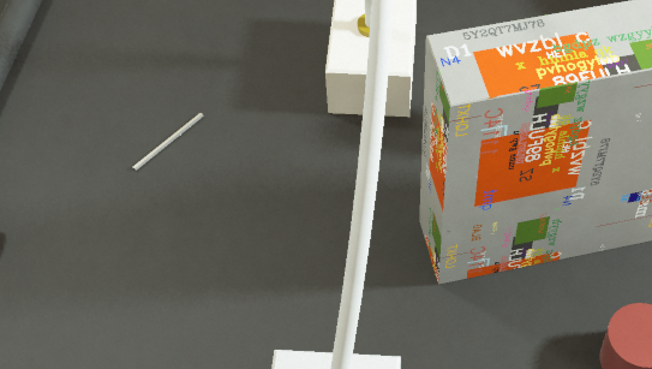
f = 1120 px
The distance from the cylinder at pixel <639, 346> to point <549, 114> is 18 centimeters.
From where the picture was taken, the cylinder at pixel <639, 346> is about 74 centimeters away.
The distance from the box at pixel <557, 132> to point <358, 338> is 21 centimeters.
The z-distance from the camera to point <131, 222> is 86 centimeters.
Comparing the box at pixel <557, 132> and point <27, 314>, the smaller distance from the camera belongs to the box at pixel <557, 132>.
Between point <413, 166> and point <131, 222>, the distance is 22 centimeters.
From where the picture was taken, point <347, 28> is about 89 centimeters away.
